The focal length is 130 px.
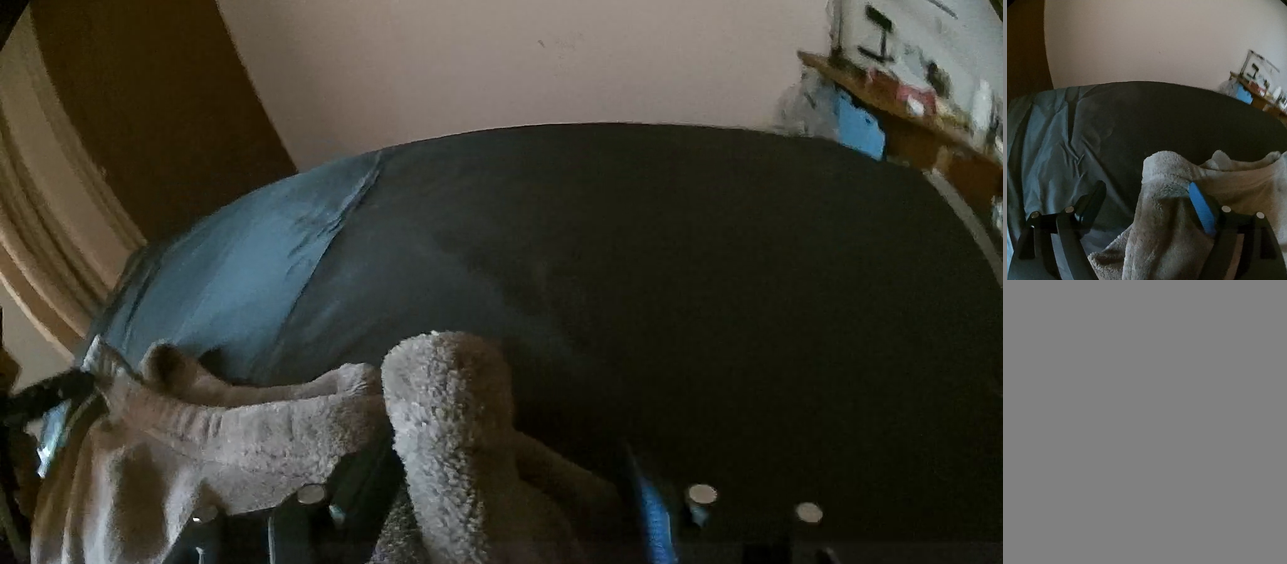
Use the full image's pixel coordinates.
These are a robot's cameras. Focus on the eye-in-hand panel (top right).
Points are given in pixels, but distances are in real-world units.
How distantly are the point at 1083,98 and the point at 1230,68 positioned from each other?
163.2 centimetres

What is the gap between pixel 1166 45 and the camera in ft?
3.438

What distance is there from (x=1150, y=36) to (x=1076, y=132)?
1.253 meters

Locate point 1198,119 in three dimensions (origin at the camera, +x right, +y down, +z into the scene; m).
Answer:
(0.107, -0.043, 0.260)

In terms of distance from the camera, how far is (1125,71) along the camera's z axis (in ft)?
4.163

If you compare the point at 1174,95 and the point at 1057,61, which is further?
the point at 1057,61

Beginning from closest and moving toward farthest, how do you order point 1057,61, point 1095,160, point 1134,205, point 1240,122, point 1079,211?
point 1079,211, point 1134,205, point 1095,160, point 1240,122, point 1057,61

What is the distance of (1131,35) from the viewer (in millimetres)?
969

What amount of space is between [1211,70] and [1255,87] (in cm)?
55.6

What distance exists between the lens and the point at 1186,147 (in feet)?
0.695

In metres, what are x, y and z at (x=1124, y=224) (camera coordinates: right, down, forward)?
(-0.027, 0.099, 0.132)

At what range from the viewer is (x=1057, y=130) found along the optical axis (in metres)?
0.210

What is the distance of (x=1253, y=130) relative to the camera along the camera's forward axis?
0.262m

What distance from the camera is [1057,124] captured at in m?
0.219

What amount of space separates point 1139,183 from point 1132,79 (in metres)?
1.387

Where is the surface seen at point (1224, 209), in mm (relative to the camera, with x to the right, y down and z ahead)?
(50, 44, 67)

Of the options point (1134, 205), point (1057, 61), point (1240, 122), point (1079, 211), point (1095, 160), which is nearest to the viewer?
point (1079, 211)

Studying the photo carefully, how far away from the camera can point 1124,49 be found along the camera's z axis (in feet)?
3.526

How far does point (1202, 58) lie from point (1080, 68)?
130.6 cm

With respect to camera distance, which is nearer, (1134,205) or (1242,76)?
(1134,205)

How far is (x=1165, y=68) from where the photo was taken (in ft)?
4.109

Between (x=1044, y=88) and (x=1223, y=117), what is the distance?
1689 millimetres

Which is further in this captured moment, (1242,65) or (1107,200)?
(1242,65)
